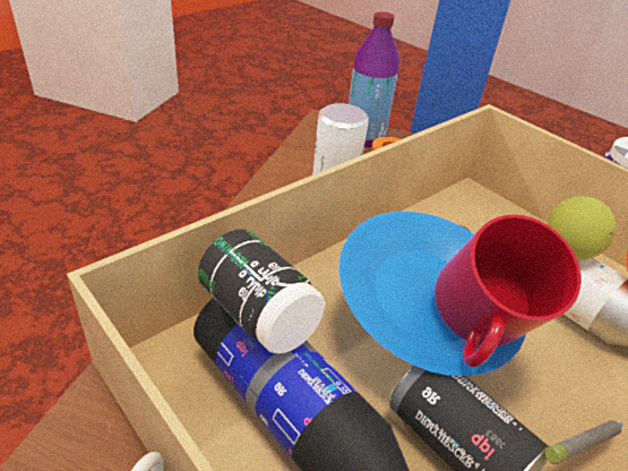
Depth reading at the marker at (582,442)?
About 0.424m from the camera.
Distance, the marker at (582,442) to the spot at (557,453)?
About 0.038m apart.
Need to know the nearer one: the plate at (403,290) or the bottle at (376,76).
the plate
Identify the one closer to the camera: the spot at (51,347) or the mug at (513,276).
That's the mug at (513,276).
